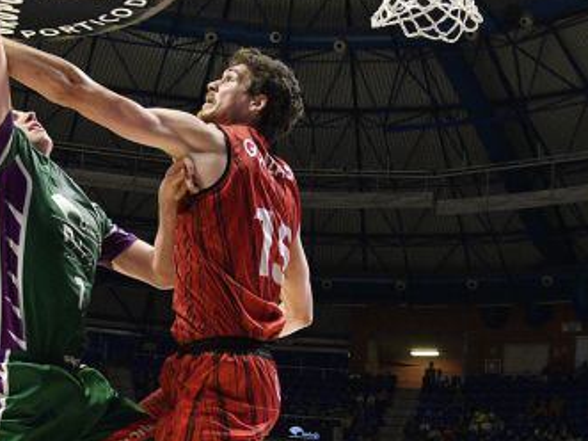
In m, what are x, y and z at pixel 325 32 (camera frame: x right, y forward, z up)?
(0.56, 27.38, 3.36)

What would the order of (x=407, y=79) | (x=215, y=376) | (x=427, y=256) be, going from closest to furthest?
(x=215, y=376), (x=407, y=79), (x=427, y=256)

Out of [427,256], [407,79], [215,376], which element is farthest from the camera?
[427,256]

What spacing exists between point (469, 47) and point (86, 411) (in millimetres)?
24377

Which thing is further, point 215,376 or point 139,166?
point 139,166

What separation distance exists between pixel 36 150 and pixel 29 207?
0.86 feet

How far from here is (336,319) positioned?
132ft

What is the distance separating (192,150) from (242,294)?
0.52 meters

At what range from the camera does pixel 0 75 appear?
4.91 metres

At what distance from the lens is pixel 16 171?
5.22m

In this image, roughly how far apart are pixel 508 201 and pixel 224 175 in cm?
2536

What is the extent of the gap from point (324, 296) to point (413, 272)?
2.34 meters

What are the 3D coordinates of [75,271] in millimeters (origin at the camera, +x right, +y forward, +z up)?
(-776, 5358, -180)

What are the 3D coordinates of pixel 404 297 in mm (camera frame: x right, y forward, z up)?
(2610, 36903, -1852)

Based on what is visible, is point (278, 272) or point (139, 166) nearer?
point (278, 272)

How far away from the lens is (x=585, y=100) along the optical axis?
96.7ft

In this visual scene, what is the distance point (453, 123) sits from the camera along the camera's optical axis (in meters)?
31.0

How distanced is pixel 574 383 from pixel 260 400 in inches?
1246

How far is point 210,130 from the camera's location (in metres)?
5.02

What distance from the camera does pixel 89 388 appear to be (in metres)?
5.10

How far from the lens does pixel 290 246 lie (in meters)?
5.46

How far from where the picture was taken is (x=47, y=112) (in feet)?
104

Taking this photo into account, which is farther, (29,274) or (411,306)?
(411,306)
